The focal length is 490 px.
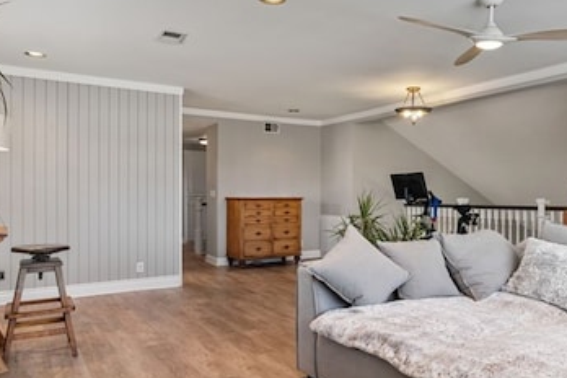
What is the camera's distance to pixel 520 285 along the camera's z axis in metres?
2.89

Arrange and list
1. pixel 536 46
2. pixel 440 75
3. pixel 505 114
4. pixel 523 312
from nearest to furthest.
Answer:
pixel 523 312, pixel 536 46, pixel 440 75, pixel 505 114

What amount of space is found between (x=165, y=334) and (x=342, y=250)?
1.92 meters

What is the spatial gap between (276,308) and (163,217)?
2021mm

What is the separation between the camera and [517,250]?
3268 mm

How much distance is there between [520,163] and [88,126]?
5.55 metres

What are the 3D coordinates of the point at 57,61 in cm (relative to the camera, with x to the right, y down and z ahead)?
(-215, -124, 505)

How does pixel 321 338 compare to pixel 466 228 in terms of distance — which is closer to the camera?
pixel 321 338

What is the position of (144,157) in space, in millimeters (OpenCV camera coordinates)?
(-1614, -380, 6051)

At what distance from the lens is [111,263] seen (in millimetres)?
5910

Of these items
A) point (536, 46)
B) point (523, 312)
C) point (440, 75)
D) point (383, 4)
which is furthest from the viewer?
point (440, 75)

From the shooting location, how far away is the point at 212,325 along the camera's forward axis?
4.44 m

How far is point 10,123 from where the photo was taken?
5429 millimetres

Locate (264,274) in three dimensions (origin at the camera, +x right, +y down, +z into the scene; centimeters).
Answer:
(-23, 120, 696)

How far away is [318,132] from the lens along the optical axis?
8.58 metres

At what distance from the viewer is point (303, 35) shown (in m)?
3.93

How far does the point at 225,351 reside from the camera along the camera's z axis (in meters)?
3.70

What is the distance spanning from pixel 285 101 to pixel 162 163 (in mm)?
1877

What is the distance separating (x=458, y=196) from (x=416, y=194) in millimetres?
2240

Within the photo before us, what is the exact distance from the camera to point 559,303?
2618 millimetres

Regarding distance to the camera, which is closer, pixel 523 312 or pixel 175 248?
pixel 523 312

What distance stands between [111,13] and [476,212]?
4.47m

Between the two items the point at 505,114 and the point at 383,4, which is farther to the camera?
the point at 505,114
